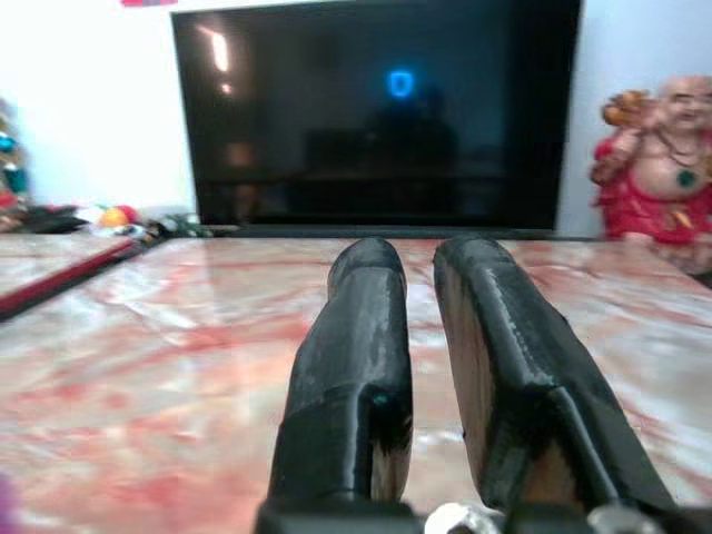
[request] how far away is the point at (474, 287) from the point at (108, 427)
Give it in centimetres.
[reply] 35.8
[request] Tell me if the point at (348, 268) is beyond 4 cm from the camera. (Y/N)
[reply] Y
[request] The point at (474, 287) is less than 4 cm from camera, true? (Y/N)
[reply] N
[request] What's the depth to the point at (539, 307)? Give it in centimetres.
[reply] 6.8
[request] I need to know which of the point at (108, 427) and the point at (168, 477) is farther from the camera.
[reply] point at (108, 427)
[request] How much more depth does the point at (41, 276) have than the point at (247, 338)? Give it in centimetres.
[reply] 23.5
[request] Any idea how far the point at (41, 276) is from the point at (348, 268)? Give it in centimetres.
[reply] 79.6
